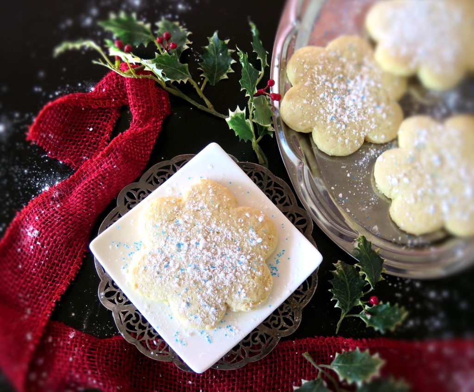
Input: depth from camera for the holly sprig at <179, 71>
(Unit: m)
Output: Depth: 0.392 m.
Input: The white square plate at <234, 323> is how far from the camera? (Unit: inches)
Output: That's 14.8 in.
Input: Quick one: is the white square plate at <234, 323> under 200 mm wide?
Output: Yes
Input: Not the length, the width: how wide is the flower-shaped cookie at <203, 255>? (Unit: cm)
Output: I'd say 9.2 cm.
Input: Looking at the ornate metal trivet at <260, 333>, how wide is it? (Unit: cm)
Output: Around 14.2 cm across.
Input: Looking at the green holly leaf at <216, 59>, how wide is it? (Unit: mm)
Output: Probably around 23 mm.
